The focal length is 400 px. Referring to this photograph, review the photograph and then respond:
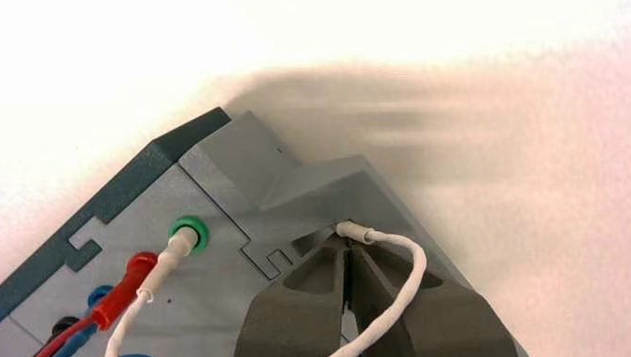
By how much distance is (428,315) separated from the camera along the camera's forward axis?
0.077 m

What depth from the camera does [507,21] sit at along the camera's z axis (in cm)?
17.4

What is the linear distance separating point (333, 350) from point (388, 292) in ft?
0.072

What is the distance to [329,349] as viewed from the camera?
71mm

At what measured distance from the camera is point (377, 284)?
94 mm

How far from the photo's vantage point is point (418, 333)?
0.239ft

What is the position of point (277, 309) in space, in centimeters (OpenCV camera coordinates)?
(-0.7, 2.6, 7.9)

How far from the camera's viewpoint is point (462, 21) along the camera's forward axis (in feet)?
0.573

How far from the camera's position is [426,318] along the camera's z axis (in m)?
0.076

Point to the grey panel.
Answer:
[238,277]

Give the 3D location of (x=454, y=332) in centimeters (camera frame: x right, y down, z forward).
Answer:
(2.5, 2.8, 7.2)

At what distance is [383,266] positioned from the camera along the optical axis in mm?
103
